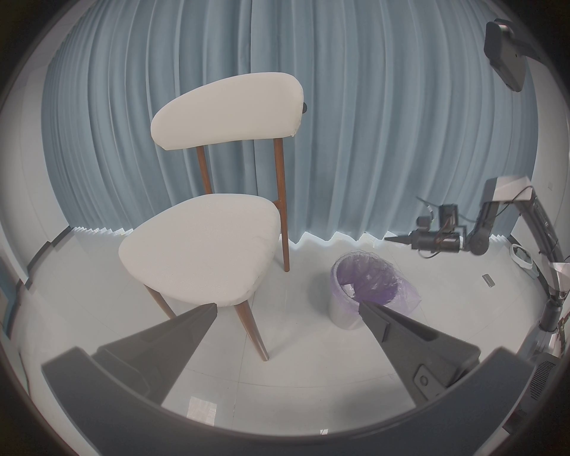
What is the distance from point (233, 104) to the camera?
311 mm

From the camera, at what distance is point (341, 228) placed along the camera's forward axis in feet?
3.086

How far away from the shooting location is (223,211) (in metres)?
0.394

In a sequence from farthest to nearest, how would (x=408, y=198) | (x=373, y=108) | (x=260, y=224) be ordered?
(x=408, y=198)
(x=373, y=108)
(x=260, y=224)

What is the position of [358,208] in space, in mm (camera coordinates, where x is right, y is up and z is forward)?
(412, 111, 816)

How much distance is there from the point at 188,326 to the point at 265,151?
0.689 m

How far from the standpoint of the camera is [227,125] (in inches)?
14.12

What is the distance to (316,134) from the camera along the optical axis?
636 mm

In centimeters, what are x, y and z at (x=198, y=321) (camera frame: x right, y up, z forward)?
(-4.8, -5.2, 7.1)

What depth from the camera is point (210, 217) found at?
366mm

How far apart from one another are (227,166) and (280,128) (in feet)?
1.405

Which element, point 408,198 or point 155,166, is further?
point 408,198

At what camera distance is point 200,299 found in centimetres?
19.5

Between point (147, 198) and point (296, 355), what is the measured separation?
1.123 metres

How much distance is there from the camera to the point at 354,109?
560 millimetres

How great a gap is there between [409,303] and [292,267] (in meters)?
0.552

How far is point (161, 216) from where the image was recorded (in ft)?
1.225

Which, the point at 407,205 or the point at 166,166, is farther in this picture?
the point at 407,205

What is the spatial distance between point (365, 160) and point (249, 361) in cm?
98.4

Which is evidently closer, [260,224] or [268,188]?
[260,224]

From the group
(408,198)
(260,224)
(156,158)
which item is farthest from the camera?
(408,198)

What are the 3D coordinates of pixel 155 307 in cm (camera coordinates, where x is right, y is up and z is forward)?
(-60.7, -36.8, 53.8)

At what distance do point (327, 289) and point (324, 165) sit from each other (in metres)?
0.593
